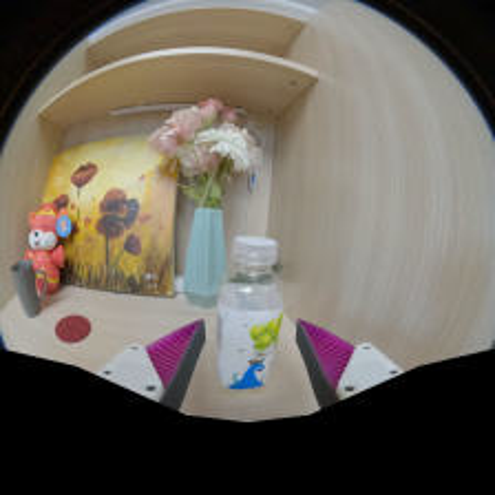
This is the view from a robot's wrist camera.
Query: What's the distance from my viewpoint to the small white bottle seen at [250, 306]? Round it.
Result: 16 centimetres
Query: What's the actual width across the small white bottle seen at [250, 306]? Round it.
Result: 5 centimetres
